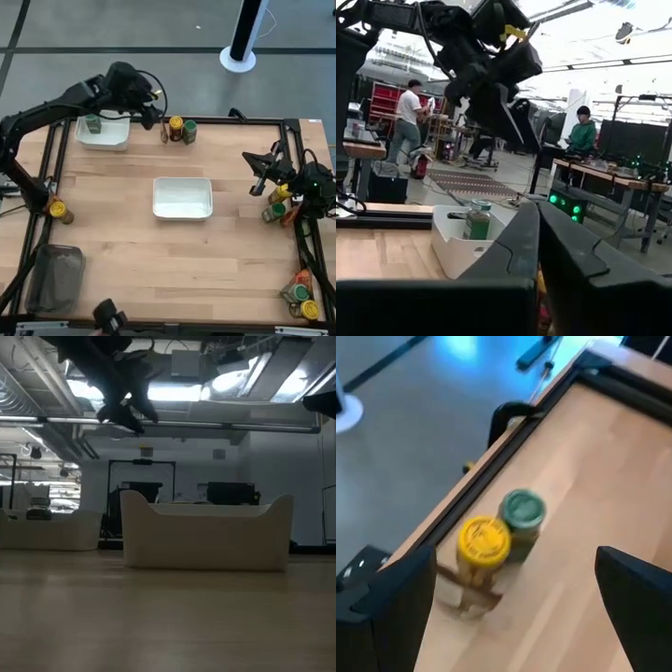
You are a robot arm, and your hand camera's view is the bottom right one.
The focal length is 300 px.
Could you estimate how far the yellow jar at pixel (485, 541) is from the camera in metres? 0.274 meters
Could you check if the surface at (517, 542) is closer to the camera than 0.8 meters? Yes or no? yes
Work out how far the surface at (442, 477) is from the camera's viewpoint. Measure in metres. 1.453 meters
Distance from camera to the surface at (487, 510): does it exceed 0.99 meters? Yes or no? no
